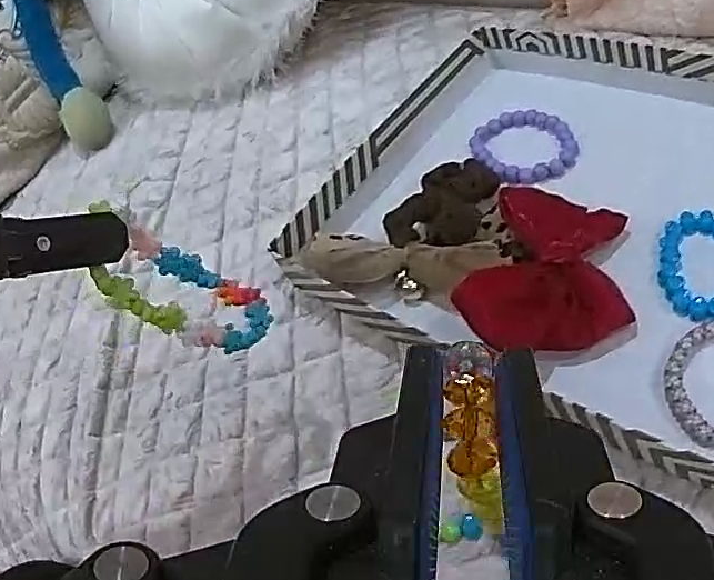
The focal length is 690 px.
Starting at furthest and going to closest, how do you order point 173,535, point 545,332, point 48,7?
point 48,7 > point 173,535 > point 545,332

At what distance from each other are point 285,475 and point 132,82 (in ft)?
1.68

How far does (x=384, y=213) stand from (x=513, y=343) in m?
0.16

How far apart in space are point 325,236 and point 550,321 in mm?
145

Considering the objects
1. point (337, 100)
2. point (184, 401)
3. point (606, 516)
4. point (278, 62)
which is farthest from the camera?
point (278, 62)

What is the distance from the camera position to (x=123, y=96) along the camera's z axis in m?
0.77

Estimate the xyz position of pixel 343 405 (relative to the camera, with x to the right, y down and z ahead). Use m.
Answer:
(-0.008, 0.060, 0.354)

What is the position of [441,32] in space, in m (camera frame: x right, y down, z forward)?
(0.072, -0.227, 0.576)

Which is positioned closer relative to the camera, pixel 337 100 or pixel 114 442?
pixel 114 442

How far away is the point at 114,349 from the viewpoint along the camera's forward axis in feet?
1.52

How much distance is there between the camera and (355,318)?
0.38 m

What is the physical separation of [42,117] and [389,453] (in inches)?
30.09

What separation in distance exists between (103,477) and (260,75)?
38.2 centimetres

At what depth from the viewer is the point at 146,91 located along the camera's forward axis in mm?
687

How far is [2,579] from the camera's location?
36.4cm

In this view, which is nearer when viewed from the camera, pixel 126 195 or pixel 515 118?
pixel 515 118

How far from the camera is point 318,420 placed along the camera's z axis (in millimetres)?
354

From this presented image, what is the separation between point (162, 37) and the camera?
60.5 centimetres

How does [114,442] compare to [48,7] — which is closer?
[114,442]

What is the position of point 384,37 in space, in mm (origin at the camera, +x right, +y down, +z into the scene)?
(23, -232, 603)

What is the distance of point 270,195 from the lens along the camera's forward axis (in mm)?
507

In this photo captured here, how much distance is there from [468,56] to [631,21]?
12.6cm

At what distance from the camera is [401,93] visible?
0.52 m
